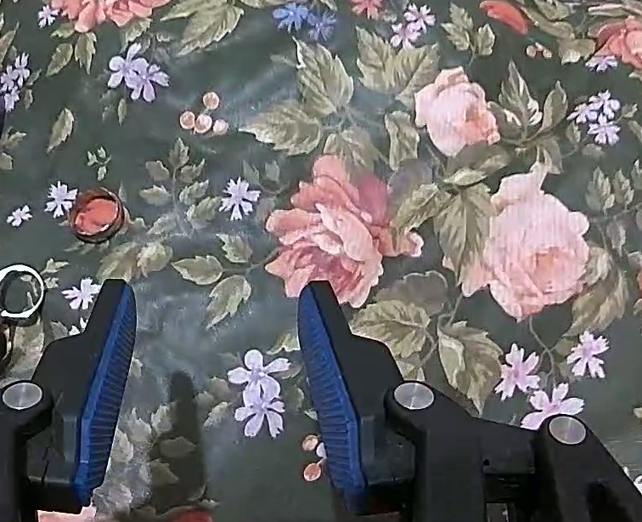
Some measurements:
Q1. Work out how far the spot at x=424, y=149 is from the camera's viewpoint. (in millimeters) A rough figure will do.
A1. 190

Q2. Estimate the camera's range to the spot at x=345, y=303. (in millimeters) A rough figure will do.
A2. 171

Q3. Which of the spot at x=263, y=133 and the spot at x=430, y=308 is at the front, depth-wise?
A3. spot at x=430, y=308

